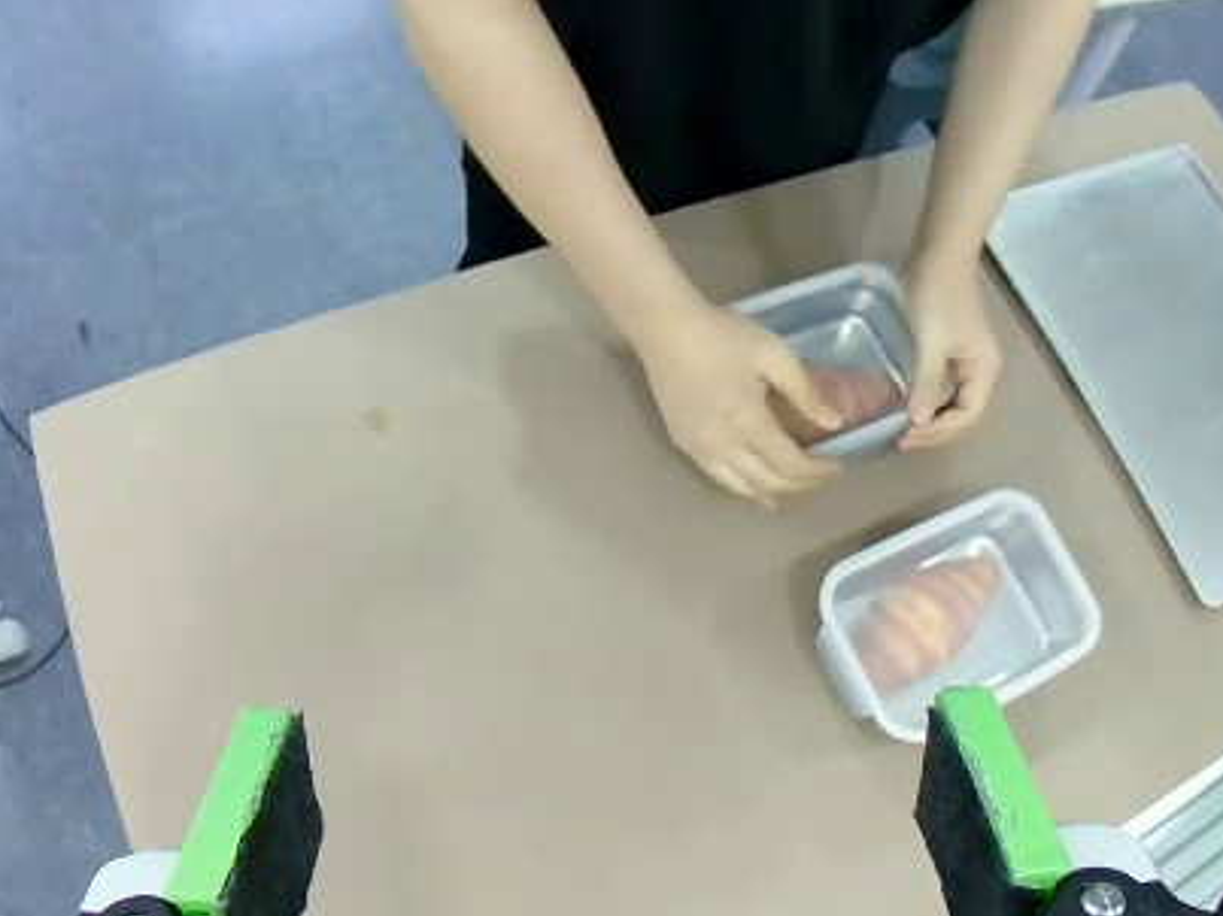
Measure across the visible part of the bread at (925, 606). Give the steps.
True size: about 6.8 cm
Edge pixels: (908, 576), (956, 657)
Size in pixels = sqrt((956 - 908)^2 + (657 - 576)^2) = 94 px
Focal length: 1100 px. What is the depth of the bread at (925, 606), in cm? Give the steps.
Distance = focal length * true size / size in pixels = 1100 * 6.8 / 94 = 79.6 cm
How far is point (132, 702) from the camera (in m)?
0.690
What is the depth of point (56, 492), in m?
0.750
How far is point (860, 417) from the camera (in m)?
0.802
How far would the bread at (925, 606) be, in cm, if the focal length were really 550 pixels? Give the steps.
Distance = focal length * true size / size in pixels = 550 * 6.8 / 94 = 39.8 cm
